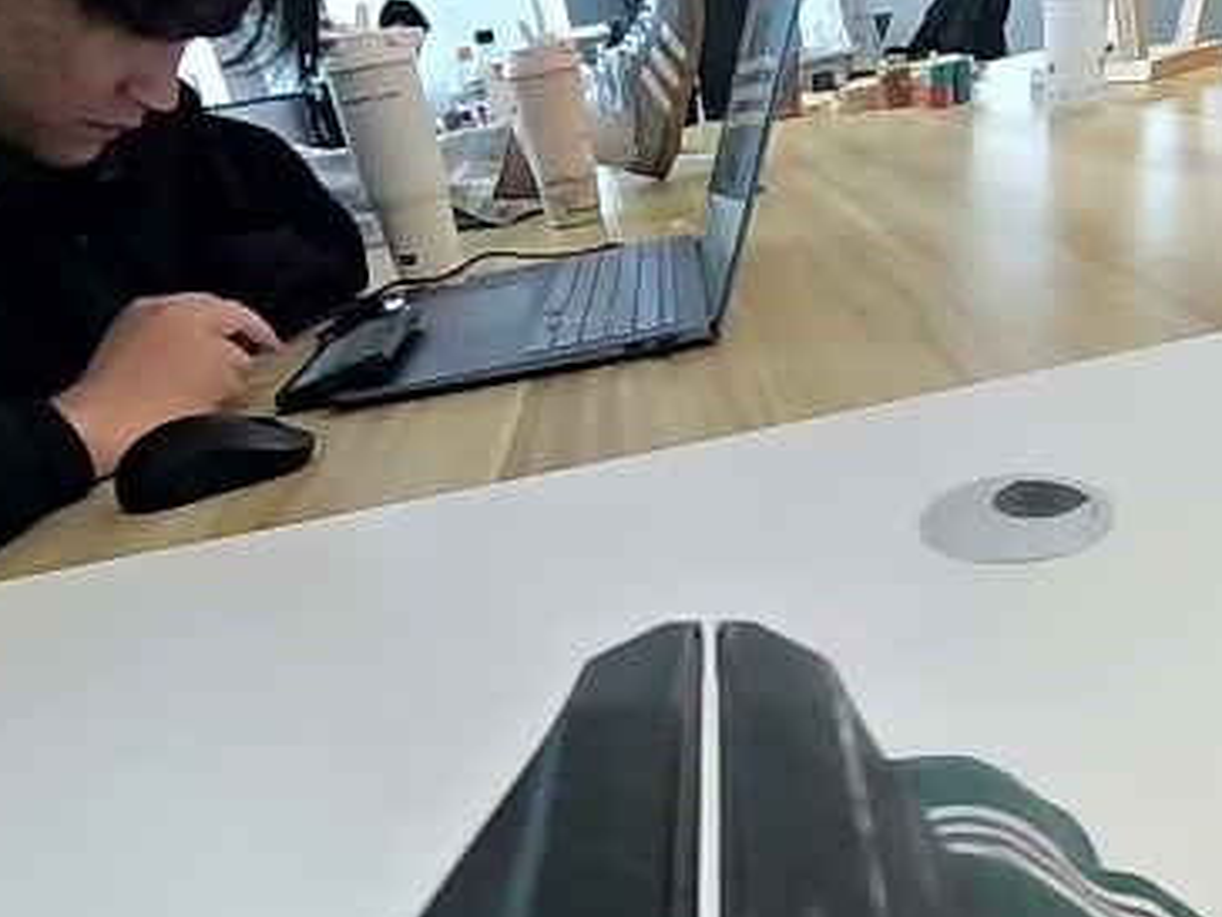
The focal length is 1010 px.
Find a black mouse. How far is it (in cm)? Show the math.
Location: (199, 458)
Edges: (116, 481), (296, 428)
Size in the image = sqrt((296 - 116)**2 + (481 - 428)**2) = 188 px
Actual size ~ 8.6 cm
Depth = focal length * actual size / size in the image = 1010 * 8.6 / 188 = 46.2 cm
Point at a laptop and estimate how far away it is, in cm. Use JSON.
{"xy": [639, 300], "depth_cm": 61.1}
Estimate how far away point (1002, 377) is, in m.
0.425
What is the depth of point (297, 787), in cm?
26.1
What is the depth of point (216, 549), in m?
0.404
